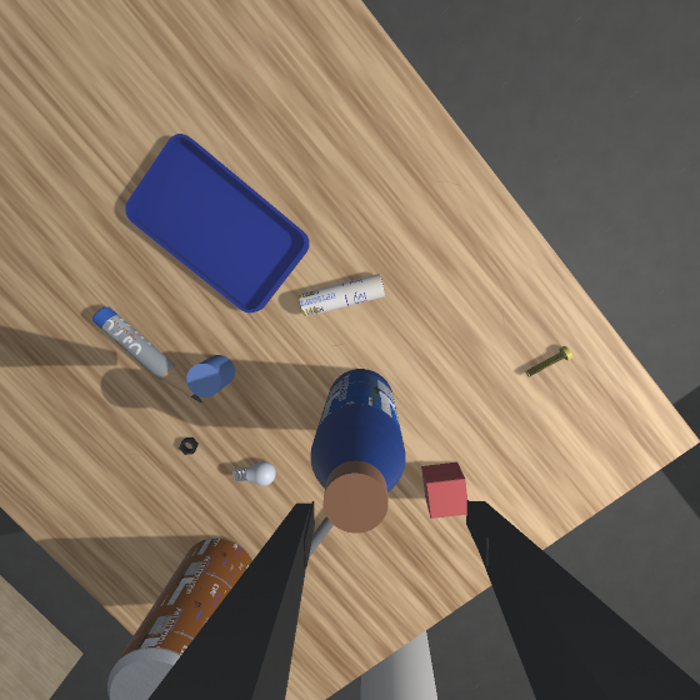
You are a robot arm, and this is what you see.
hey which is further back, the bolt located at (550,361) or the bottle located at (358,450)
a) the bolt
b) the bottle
a)
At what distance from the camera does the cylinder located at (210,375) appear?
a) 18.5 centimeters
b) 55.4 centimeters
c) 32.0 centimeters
c)
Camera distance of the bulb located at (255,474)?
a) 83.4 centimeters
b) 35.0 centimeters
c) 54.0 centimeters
b)
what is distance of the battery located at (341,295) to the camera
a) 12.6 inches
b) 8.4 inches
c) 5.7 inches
a)
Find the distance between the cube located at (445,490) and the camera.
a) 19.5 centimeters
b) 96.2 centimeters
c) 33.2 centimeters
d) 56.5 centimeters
c)
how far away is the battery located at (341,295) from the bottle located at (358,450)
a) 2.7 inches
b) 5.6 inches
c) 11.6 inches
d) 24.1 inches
b)
